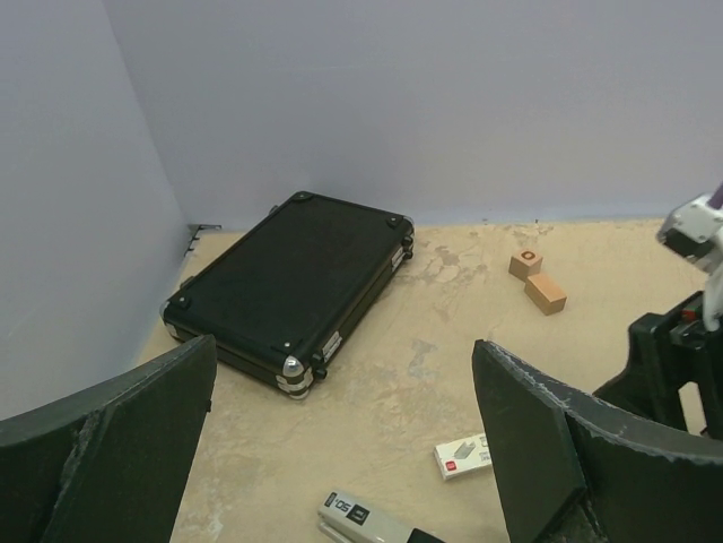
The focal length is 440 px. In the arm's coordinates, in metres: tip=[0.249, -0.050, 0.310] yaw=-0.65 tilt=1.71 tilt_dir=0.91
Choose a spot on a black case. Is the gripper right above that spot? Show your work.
Black case: at (282, 299)
Going straight down, the gripper lands: below the image
Offset right in the image ≈ -0.107 m
Offset up in the image ≈ 0.277 m
Image right, in the arm's axes = (cos(yaw), sin(yaw)) = (cos(-0.65), sin(-0.65)) = (0.796, -0.605)
Image up, in the arm's axes = (-sin(yaw), cos(yaw)) = (0.605, 0.796)
Move = offset right × image right + offset up × image up = -0.107 × (0.796, -0.605) + 0.277 × (0.605, 0.796) = (0.082, 0.285) m
New position = tip + move = (0.249, -0.050) + (0.082, 0.285) = (0.331, 0.235) m
Distance to move = √(0.082² + 0.285²) = 0.297 m
Lined up (within 0.02 m)? 0.297 ≥ 0.02, so no
